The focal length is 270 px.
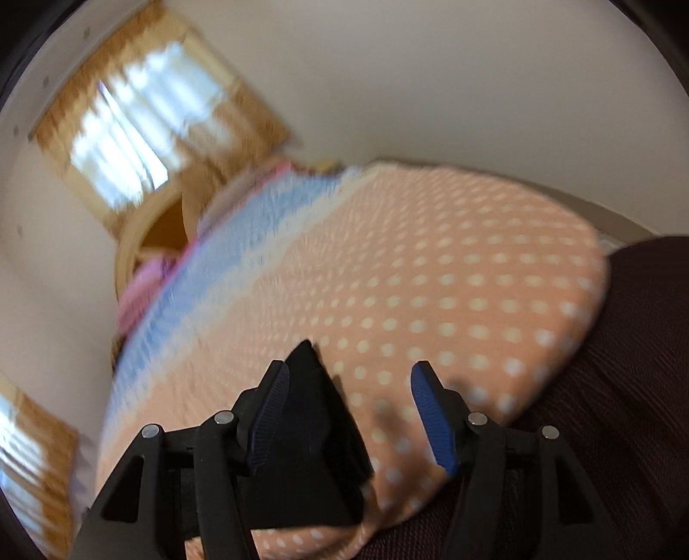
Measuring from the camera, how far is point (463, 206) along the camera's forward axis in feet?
0.79

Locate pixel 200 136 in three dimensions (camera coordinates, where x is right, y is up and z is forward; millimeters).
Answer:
(-989, 1100, 1357)

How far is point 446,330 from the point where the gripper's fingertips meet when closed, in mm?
81

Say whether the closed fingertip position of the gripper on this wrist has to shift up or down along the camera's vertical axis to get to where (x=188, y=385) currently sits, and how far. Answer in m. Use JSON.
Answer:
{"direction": "down", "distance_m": 0.145}

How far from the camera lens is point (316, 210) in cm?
56.6

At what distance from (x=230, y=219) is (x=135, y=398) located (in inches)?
39.17

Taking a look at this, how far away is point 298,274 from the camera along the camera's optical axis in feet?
1.33

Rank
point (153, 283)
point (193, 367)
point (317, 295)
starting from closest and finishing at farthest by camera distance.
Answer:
point (317, 295)
point (193, 367)
point (153, 283)

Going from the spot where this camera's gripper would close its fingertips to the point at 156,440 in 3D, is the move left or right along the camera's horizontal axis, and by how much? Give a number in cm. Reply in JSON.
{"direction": "left", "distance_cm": 5.7}

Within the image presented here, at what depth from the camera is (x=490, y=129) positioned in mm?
840

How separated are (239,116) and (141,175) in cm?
82.9

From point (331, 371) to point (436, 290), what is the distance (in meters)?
0.11

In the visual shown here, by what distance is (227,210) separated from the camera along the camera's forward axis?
4.698 feet

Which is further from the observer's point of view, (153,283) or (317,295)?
(153,283)

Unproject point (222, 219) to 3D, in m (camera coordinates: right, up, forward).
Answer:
(-0.738, 0.468, 1.412)

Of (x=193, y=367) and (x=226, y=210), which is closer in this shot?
(x=193, y=367)

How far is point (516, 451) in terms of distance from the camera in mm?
53

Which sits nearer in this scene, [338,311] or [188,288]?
[338,311]

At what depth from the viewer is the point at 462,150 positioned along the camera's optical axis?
1096 millimetres

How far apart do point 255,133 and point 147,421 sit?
5.923ft

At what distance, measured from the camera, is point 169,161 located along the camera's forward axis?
1.34m

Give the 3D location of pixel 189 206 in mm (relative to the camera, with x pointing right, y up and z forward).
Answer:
(-1116, 650, 1568)

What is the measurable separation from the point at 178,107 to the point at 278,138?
2.654 ft

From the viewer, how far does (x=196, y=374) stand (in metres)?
0.47

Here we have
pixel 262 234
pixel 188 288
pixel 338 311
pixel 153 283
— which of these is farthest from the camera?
pixel 153 283

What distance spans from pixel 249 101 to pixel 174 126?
0.56 m

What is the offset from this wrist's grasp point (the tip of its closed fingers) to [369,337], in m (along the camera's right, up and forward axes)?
(0.018, 0.005, 0.083)
